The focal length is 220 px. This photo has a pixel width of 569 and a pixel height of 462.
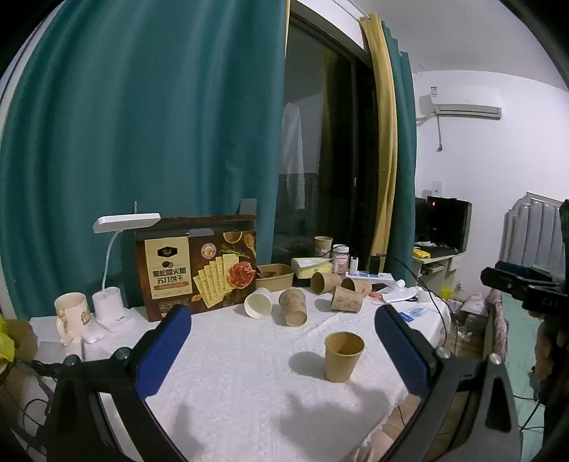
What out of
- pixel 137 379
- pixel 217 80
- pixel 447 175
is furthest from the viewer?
pixel 447 175

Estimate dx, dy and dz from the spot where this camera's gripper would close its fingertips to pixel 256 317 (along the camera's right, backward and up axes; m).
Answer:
(-0.067, -0.430, -0.167)

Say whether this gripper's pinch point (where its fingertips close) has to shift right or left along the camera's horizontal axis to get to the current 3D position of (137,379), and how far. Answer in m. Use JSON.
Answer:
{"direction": "left", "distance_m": 0.051}

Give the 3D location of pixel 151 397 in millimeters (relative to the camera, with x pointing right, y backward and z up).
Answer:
(-220, -249, -261)

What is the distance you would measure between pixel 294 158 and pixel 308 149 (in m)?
0.132

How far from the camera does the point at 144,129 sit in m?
0.447

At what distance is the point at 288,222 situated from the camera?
1634mm

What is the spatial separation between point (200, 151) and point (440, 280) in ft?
6.174

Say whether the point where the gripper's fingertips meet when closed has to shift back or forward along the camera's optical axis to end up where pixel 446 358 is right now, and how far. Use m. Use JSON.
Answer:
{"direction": "back", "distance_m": 0.073}

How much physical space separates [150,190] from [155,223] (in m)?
0.138

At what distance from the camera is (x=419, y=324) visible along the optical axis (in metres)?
0.494

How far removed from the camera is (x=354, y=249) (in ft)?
4.564

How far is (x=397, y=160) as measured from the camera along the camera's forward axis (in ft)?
3.697

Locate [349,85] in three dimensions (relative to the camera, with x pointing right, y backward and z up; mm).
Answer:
(476, -1199, 1112)

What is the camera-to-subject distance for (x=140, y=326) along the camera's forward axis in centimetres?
44.1

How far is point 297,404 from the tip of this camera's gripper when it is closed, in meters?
0.281

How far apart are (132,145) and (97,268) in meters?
0.351

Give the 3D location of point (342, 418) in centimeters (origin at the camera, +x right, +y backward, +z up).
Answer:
(9.5, -25.2, -27.8)

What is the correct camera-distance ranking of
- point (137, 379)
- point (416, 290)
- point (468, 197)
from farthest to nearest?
point (468, 197), point (416, 290), point (137, 379)

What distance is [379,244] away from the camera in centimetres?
120.3

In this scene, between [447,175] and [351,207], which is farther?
[447,175]

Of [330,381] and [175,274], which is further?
[175,274]

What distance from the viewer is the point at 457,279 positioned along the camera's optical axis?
5.498 feet

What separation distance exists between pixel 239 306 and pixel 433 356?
603 mm

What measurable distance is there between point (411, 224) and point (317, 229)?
0.659 metres

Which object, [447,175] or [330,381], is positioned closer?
[330,381]

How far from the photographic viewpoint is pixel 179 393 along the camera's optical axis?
0.906 feet
